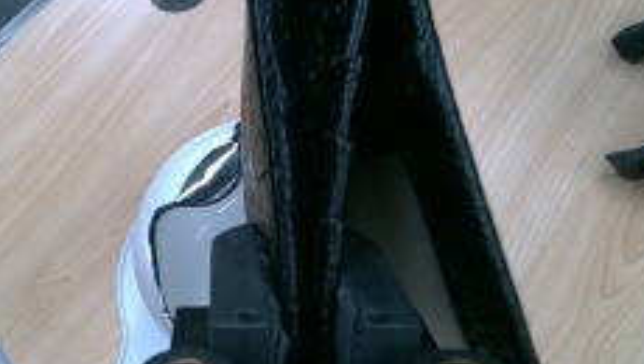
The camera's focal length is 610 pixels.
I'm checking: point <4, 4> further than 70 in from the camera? nope
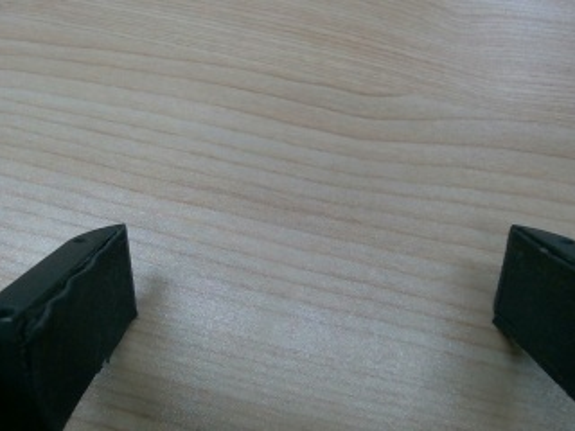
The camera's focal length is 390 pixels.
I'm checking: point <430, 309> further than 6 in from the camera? nope
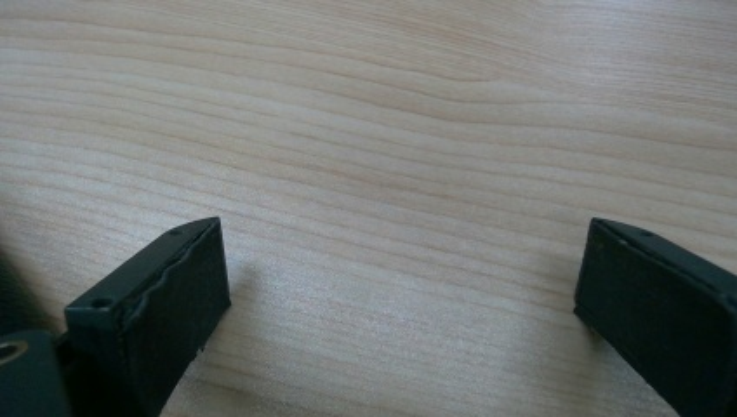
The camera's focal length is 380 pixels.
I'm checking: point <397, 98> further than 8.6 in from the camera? nope
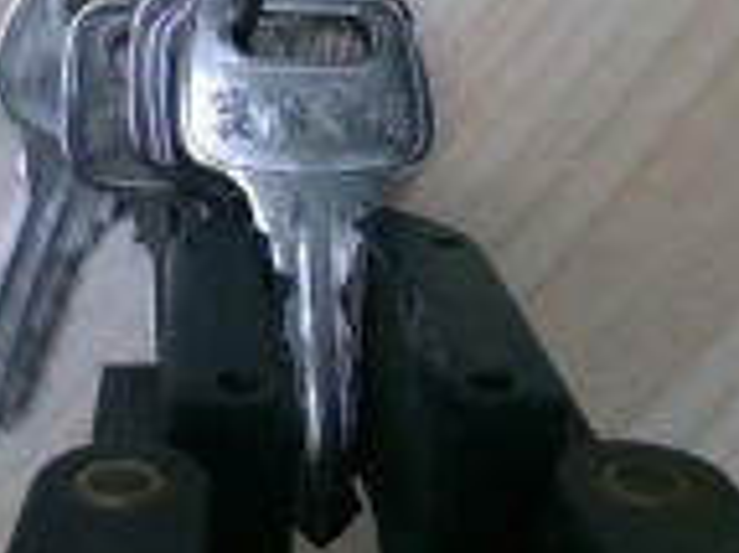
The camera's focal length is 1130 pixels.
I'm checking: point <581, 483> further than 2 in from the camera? yep
